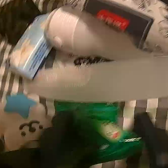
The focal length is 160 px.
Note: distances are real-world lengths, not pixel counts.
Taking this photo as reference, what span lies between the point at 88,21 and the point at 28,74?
0.074 meters

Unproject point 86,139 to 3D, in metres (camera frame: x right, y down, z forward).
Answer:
(0.001, 0.037, 0.099)

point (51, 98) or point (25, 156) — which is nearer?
point (25, 156)

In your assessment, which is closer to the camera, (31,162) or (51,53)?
(31,162)

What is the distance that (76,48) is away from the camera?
0.124m

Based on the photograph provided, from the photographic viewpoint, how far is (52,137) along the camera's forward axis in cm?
8.4

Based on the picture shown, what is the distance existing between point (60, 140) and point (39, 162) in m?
0.018

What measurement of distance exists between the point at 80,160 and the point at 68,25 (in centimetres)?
10.1

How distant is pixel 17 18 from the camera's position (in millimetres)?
173

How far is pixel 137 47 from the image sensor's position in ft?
0.320

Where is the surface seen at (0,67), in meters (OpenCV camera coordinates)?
(-0.117, -0.021, 0.193)

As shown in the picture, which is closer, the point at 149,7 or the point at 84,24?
the point at 149,7

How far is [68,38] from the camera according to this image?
12.2 centimetres

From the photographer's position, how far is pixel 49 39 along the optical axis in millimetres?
133

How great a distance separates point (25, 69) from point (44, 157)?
0.088 metres

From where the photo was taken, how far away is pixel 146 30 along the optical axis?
8.2 centimetres

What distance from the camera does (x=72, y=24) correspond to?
116 millimetres
